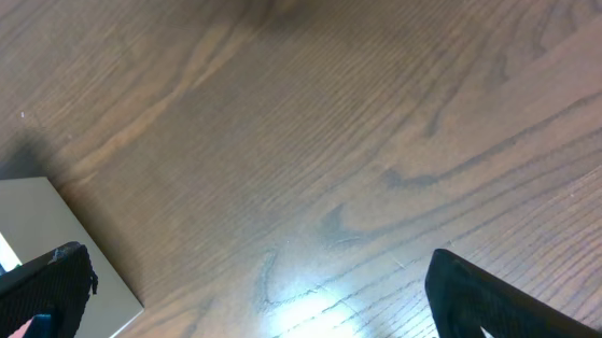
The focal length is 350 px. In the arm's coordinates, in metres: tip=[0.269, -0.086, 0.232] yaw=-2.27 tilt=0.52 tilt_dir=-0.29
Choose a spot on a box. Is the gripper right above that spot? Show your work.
Box: pixel (14, 207)
Going straight down, the gripper lands at: (313, 195)
Offset right in the picture ≈ -0.277 m
Offset up in the picture ≈ -0.012 m
Picture right, in the arm's axes = (cos(yaw), sin(yaw)) = (cos(-2.27), sin(-2.27)) = (-0.644, -0.765)
Picture up, in the arm's axes = (-sin(yaw), cos(yaw)) = (0.765, -0.644)
Move = offset right × picture right + offset up × picture up = -0.277 × (-0.644, -0.765) + (-0.012) × (0.765, -0.644) = (0.169, 0.220) m
New position = tip + move = (0.269, -0.086) + (0.169, 0.220) = (0.438, 0.134) m
Distance to move = √(0.169² + 0.220²) = 0.277 m
Lined up (within 0.02 m)? 0.277 ≥ 0.02, so no
